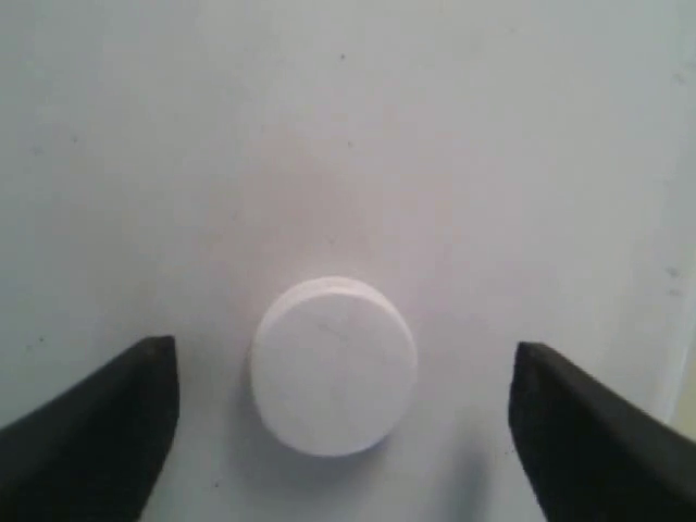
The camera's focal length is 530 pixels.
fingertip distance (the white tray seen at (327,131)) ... 6 cm
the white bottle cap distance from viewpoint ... 12 cm
